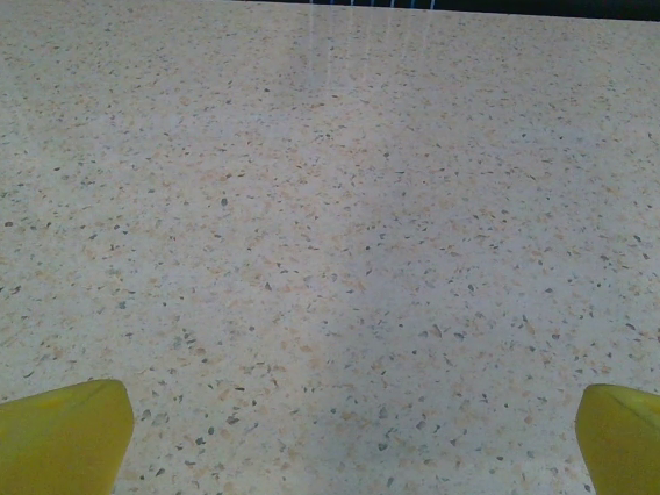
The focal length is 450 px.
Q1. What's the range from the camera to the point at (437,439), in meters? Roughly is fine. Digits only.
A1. 0.16

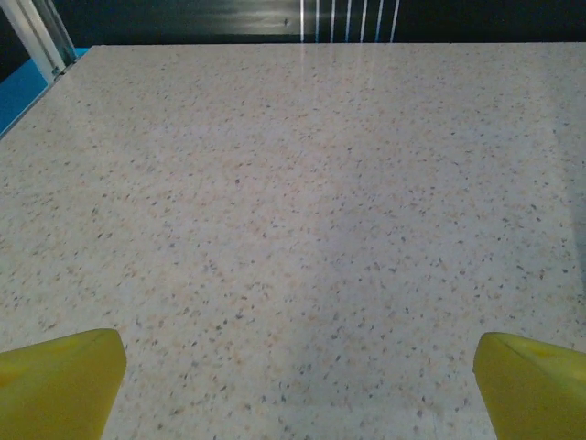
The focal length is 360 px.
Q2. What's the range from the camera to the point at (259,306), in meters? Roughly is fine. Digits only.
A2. 0.20

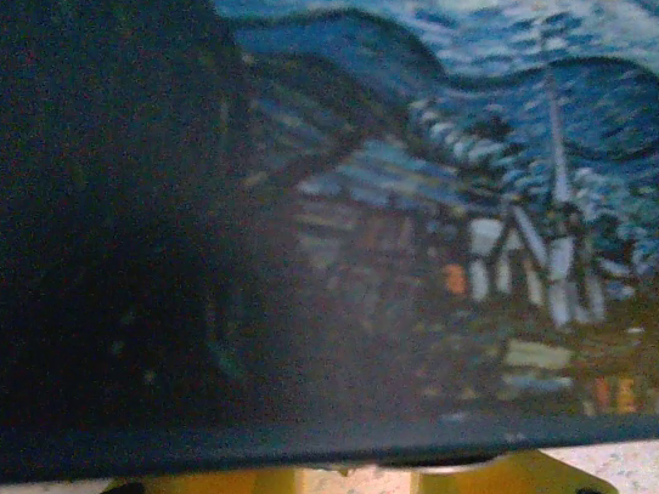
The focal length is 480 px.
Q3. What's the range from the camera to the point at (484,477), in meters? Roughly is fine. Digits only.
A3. 0.07

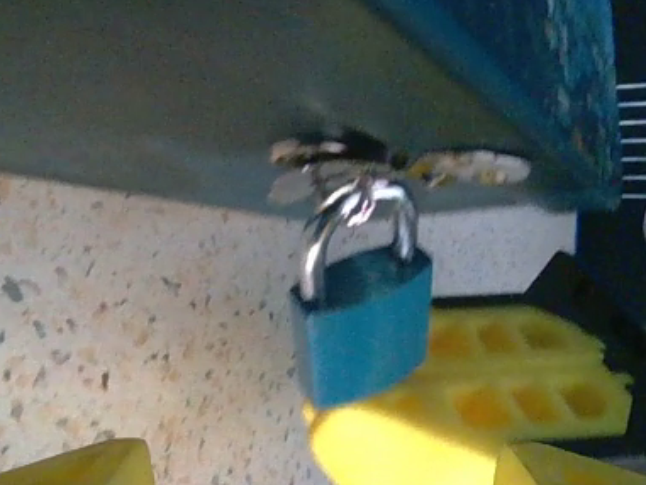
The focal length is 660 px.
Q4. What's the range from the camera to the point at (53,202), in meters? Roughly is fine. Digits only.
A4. 0.12

